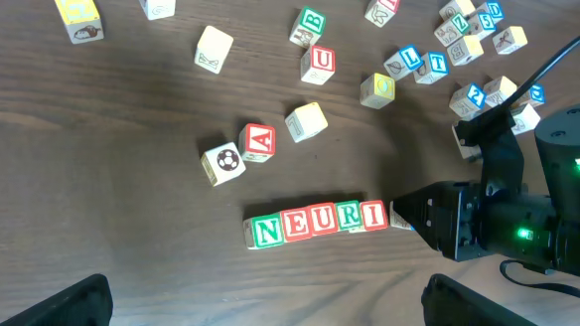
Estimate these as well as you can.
Input: Relative to the gripper's current aim, how far over and up or down is the yellow-faced cube @ <377, 85>? Use inches.
Output: right: 5.3, then up: 0.1
Input: What lateral and vertical jog brings the TCP onto the line toward the blue-faced cube @ <433, 71>? Use inches.
Output: right: 8.8, then up: 0.6
Input: Along the gripper's pointing direction, how far is the fingertip plane from the blue-faced cube @ <433, 71>? Use inches.
Output: 14.7
Input: How far ahead of the fingertips, along the approach axis, is the yellow-faced cube @ <377, 85>? Use inches.
Output: 12.8
